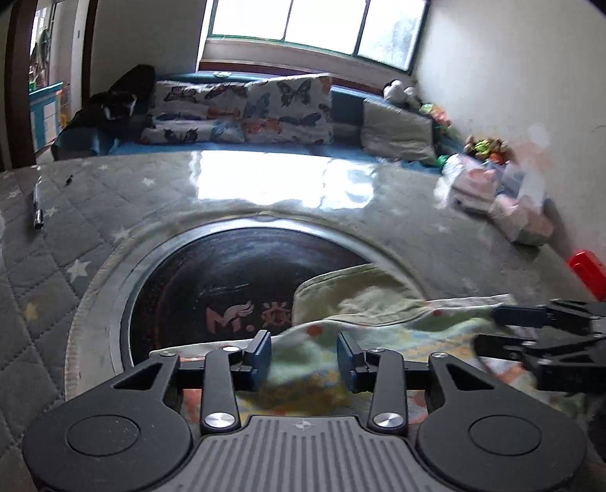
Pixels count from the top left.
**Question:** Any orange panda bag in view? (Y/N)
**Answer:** N.

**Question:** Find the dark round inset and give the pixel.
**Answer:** <233, 274>

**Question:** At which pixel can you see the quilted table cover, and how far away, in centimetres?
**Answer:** <108, 212>, 27 centimeters

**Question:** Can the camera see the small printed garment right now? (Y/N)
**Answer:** Y.

